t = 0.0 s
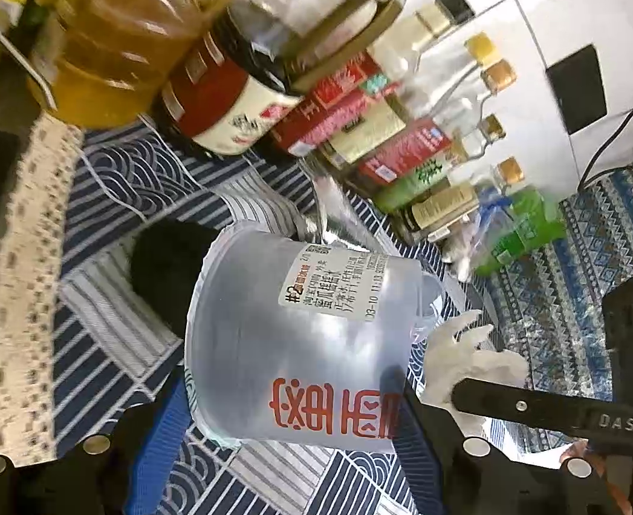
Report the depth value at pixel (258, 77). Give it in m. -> approx. 0.237 metres
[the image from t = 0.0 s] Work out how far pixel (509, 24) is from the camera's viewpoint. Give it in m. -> approx. 0.320 metres
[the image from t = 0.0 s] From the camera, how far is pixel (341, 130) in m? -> approx. 0.368 metres
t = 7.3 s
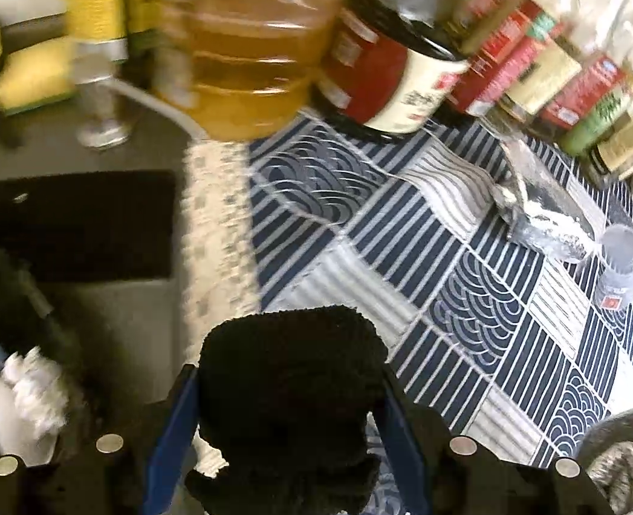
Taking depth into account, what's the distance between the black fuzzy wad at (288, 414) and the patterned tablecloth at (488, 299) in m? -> approx. 0.209 metres
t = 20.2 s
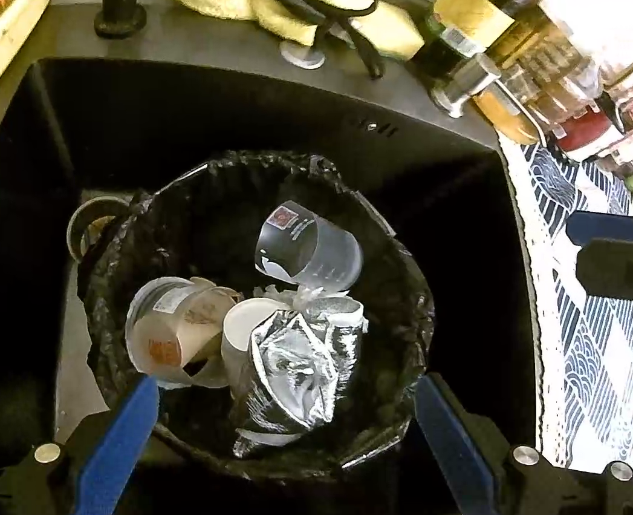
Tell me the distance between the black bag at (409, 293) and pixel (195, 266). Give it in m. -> approx. 0.191 metres
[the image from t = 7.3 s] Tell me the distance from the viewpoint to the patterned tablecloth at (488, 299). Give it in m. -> approx. 0.256 metres
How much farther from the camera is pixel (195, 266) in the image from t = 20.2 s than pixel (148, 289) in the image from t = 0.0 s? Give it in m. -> 0.132 metres
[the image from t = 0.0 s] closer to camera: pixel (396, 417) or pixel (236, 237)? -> pixel (396, 417)
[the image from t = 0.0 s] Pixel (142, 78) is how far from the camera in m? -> approx. 0.215 metres
